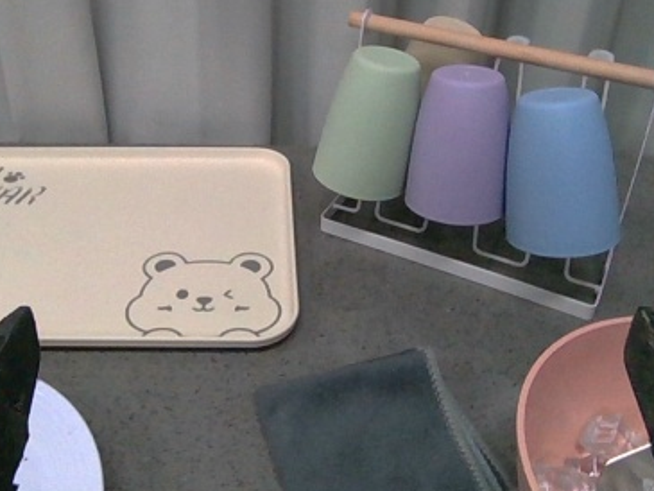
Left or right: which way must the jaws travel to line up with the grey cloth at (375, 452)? right
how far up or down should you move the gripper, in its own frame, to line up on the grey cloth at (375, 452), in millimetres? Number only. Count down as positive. 290
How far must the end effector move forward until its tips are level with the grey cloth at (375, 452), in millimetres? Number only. 205
